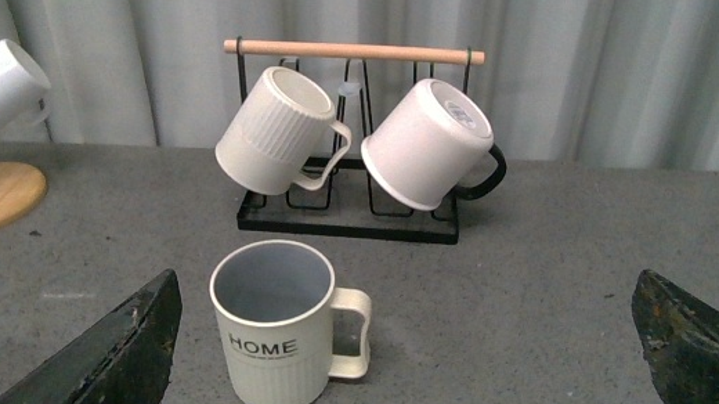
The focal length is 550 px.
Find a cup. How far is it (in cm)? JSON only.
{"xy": [274, 292], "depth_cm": 42.9}
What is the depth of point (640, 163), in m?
0.700
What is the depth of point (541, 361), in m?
0.430
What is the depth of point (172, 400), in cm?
39.9
